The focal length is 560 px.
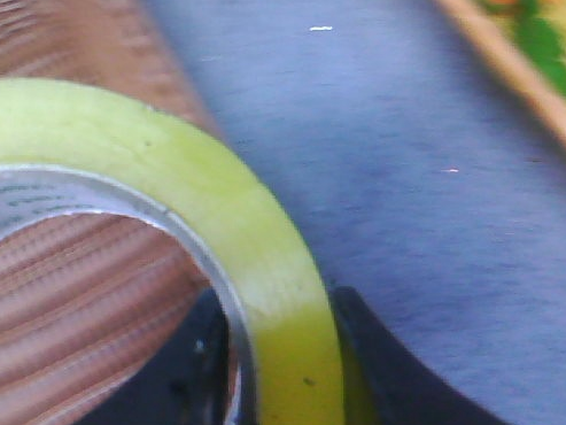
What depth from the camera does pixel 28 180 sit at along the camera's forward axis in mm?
96

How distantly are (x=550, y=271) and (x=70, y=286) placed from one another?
242mm

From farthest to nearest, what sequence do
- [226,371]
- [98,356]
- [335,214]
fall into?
[335,214]
[98,356]
[226,371]

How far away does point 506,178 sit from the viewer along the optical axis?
12.11 inches

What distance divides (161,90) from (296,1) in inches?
4.55

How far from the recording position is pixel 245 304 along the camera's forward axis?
0.10 metres

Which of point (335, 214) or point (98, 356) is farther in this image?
point (335, 214)

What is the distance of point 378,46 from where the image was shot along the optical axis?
1.087ft

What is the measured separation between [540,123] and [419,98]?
67 mm

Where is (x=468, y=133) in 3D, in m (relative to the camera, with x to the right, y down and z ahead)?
(0.103, -0.044, 0.315)

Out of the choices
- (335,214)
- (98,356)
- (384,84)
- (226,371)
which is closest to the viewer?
(226,371)

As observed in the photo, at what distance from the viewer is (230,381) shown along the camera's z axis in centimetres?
11.2

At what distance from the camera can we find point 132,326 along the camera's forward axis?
0.28 metres

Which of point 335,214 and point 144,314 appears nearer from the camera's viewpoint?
point 144,314

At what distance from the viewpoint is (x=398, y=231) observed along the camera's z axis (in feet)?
0.99

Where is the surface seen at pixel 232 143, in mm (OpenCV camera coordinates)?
(-28, -39, 316)

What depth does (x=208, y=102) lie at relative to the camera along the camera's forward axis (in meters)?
0.32

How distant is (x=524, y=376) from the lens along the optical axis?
0.922ft

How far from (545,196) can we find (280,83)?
15.7 cm

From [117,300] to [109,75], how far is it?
123 millimetres

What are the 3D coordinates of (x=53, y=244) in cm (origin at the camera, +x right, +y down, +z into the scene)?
(-11.6, 1.6, 28.7)

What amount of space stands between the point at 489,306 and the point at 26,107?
0.831 ft
